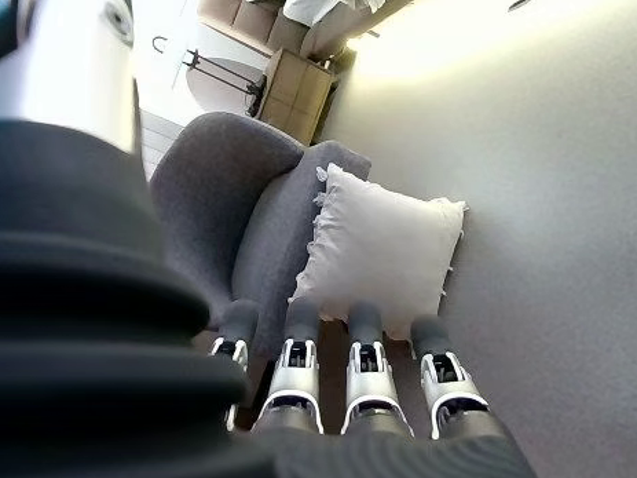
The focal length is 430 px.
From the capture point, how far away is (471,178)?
1247 mm

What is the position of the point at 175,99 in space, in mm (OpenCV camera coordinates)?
(-921, -898, 2754)

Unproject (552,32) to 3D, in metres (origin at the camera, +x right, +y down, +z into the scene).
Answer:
(0.632, -0.561, 1.170)

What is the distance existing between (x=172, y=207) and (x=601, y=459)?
147.6 cm

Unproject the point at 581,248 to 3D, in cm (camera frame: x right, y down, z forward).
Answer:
(52.6, 1.7, 88.0)

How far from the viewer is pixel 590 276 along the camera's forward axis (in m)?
0.842

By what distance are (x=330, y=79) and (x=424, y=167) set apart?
1.508 metres

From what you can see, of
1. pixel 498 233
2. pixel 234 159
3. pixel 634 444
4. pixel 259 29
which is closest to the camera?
pixel 634 444

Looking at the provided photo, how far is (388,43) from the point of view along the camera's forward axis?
2159 millimetres

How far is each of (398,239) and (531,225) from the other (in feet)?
1.007

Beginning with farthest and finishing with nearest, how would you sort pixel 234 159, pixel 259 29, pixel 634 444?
pixel 259 29, pixel 234 159, pixel 634 444

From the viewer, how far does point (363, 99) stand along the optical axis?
218.7 centimetres

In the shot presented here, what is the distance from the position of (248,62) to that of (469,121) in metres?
2.008

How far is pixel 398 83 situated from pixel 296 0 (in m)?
1.064

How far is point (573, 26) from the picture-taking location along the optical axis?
3.648 ft

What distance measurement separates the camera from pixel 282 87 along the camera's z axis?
2.628m

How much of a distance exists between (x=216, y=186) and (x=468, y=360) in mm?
1116

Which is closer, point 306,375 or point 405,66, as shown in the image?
point 306,375

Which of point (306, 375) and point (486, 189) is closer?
point (306, 375)

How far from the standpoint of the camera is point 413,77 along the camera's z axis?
178.8 cm

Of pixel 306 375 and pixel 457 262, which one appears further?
pixel 457 262

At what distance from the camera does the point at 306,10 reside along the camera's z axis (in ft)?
8.493

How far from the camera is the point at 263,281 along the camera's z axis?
1234mm
